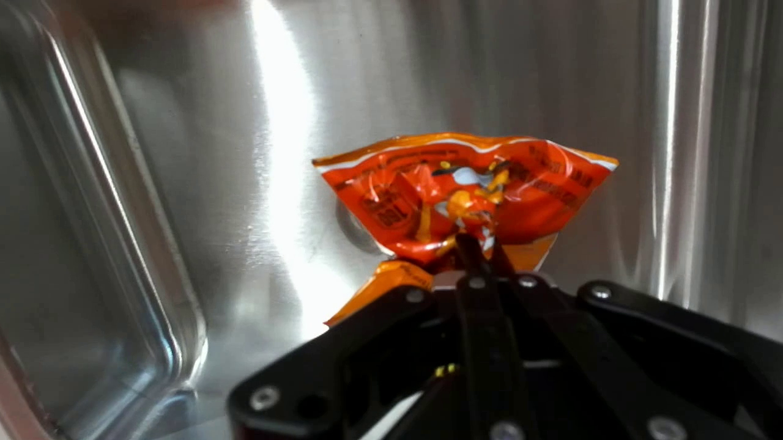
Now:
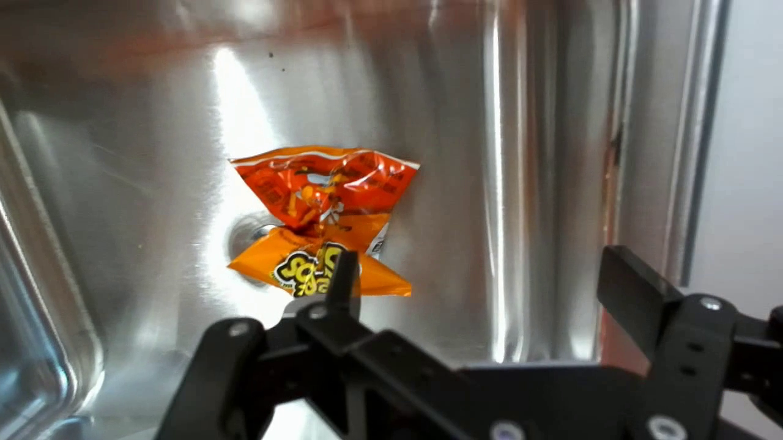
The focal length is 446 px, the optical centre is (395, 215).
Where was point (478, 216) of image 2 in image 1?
[634, 153]
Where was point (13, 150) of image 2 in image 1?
[115, 109]
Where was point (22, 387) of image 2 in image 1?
[129, 360]
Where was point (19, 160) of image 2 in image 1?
[121, 120]
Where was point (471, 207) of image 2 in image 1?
[626, 143]
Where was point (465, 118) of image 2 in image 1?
[624, 32]
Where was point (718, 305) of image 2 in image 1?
on the gripper
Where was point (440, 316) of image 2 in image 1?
[580, 276]
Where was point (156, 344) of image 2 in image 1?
[254, 319]
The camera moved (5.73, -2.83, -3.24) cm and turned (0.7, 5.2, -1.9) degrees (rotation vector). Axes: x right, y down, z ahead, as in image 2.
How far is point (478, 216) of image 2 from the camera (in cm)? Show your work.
Same point in image 1: (634, 153)
Lens distortion: small
Without the rotation = (634, 153) rotated by (-0.7, -5.2, 1.9) degrees = (586, 168)
Disparity in x = 586 − 478 = 108 px
Pixels from centre = 586 − 395 = 191 px
Depth = (focal length × move right − pixels from centre × move ahead) ÷ disparity = (446 × 5.73 − 191 × (-3.24)) ÷ 108 = (2555.58 − (-618.84)) ÷ 108 = 3174.42 ÷ 108 = 29.4 cm
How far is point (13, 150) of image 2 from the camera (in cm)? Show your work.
Same point in image 1: (115, 109)
Lens distortion: small
Without the rotation = (115, 109) rotated by (-0.7, -5.2, 1.9) degrees = (60, 98)
Disparity in y = 98 − 150 = -52 px
Pixels from centre = 98 − 215 = -117 px
Depth = (focal length × move down − pixels from centre × move ahead) ÷ disparity = (446 × (-2.83) − (-117) × (-3.24)) ÷ (-52) = (-1262.18 − 379.08) ÷ (-52) = -1641.26 ÷ (-52) = 31.6 cm
